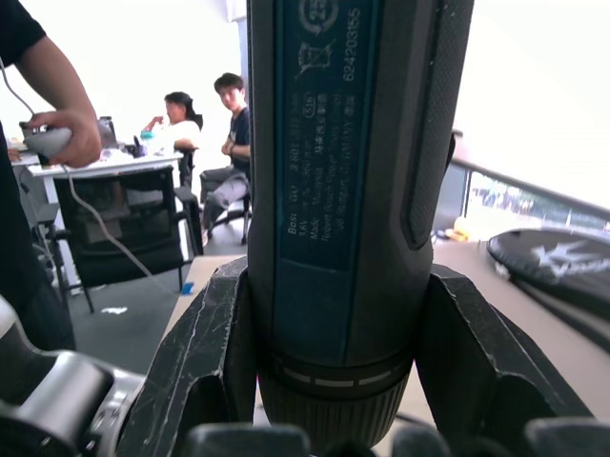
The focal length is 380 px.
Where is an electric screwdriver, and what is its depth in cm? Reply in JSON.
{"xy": [355, 78], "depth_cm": 5.6}
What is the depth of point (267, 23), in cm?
5.8
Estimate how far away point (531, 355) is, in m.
0.060
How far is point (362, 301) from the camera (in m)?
0.068
